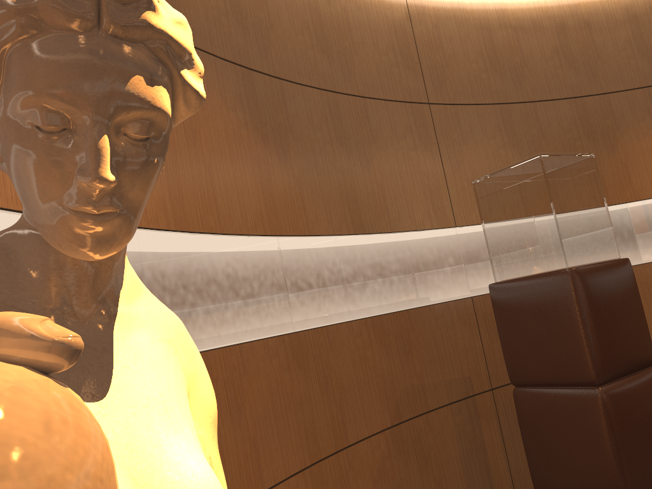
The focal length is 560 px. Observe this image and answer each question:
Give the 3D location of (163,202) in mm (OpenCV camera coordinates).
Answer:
(-530, -138, 1840)

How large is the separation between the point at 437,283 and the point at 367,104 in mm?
1030

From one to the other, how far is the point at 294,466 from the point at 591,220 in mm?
1649

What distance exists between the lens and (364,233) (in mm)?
2790

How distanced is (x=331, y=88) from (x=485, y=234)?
1.06m

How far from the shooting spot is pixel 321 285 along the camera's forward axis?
2.50 metres

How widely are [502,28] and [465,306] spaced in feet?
6.16

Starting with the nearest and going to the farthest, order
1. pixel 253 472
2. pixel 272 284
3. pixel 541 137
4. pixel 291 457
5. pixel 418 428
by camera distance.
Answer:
pixel 253 472
pixel 291 457
pixel 272 284
pixel 418 428
pixel 541 137

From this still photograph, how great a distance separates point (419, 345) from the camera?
287cm

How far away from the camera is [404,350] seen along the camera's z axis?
279 cm

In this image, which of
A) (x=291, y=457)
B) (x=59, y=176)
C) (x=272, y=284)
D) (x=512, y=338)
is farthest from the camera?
(x=512, y=338)

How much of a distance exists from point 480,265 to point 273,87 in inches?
61.5

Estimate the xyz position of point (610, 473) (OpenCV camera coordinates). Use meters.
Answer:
(1.12, 0.90, 2.23)

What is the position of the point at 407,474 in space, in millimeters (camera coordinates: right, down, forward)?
(380, 1065, 2620)

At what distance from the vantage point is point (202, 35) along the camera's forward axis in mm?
2241

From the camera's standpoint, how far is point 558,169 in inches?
96.7

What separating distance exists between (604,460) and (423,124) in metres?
1.93

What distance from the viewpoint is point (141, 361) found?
530 millimetres

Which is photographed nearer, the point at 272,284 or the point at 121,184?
the point at 121,184

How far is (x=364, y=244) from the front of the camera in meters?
2.78

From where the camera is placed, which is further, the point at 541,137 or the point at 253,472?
the point at 541,137

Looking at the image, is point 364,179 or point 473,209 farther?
point 473,209

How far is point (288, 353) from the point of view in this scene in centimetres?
223
